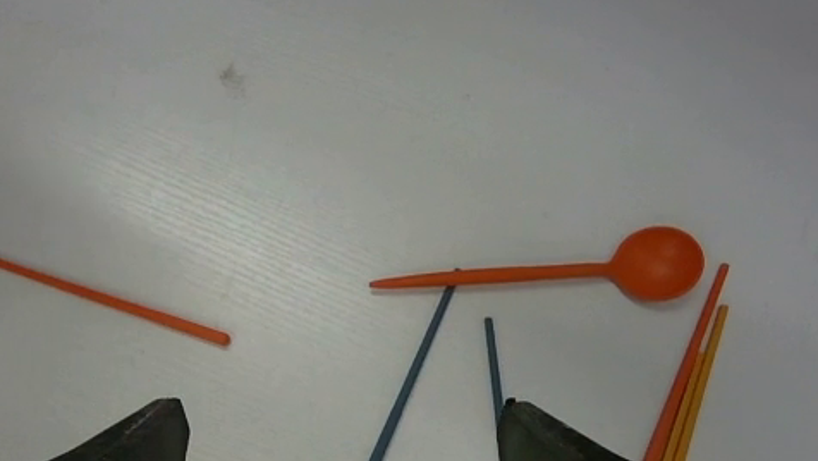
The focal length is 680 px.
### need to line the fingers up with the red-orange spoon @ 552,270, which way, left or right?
right

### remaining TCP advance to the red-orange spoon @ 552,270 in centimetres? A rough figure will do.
around 18 centimetres

